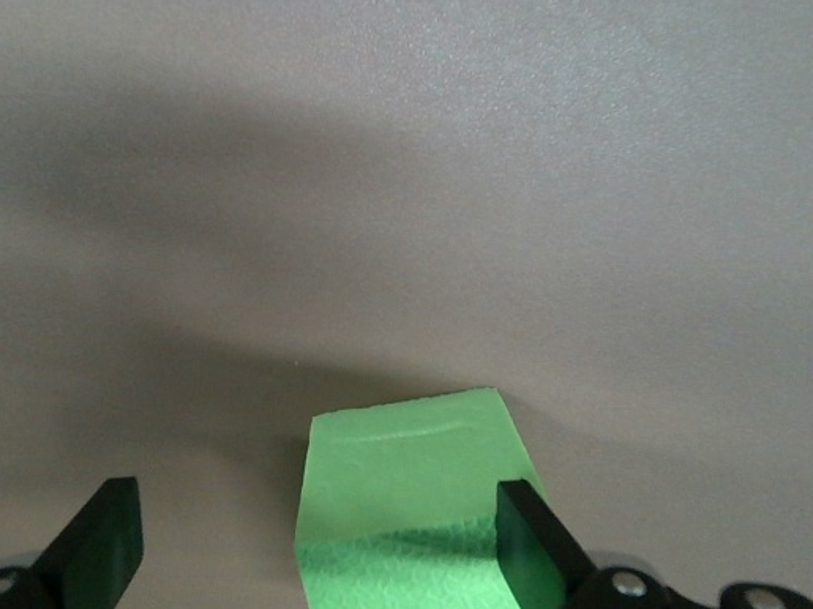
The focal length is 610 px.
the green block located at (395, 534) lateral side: right
